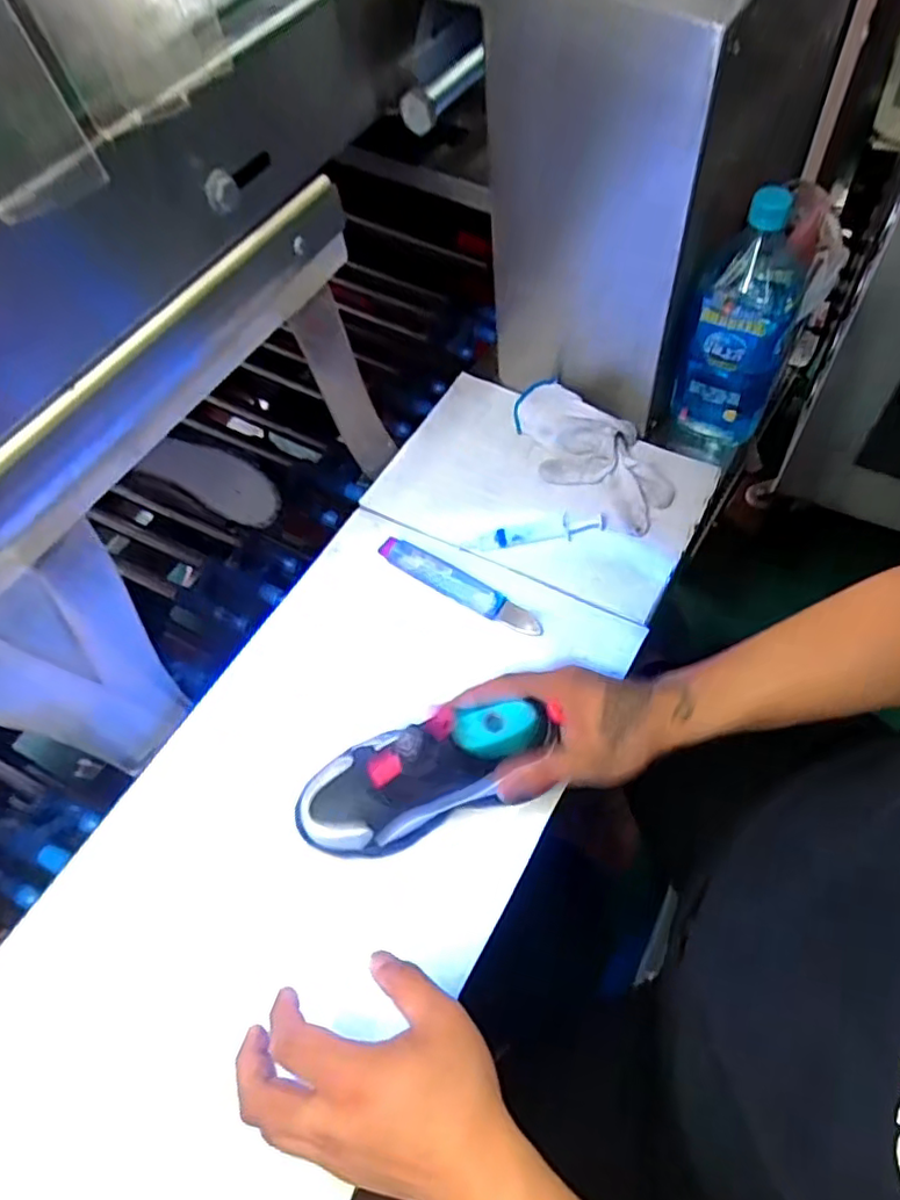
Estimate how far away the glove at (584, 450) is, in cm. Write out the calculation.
Opposite edges: (514, 404), (669, 506)
Real span across the view ≈ 17.7 cm
Span in the image = √((669 - 514)² + (506 - 404)²) = 186 px
Focal length ≈ 670 px
Distance from the camera = focal length · real span / span in the image = 670 · 17.7 / 186 = 63.8 cm
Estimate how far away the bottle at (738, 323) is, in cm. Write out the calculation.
Opposite edges: (786, 186), (702, 456)
Real span across the view ≈ 25.6 cm
Span in the image = √((786 - 702)² + (456 - 186)²) = 283 px
Distance from the camera = focal length · real span / span in the image = 670 · 25.6 / 283 = 60.6 cm
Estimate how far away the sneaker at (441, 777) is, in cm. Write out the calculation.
Opposite edges: (300, 835), (549, 715)
Real span across the view ≈ 19.0 cm
Span in the image = √((549 - 300)² + (835 - 715)²) = 276 px
Distance from the camera = focal length · real span / span in the image = 670 · 19.0 / 276 = 46.1 cm
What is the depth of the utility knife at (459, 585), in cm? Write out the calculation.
Opposite edges: (381, 545), (541, 630)
Real span across the view ≈ 16.0 cm
Span in the image = √((541 - 381)² + (630 - 545)²) = 181 px
Distance from the camera = focal length · real span / span in the image = 670 · 16.0 / 181 = 59.2 cm
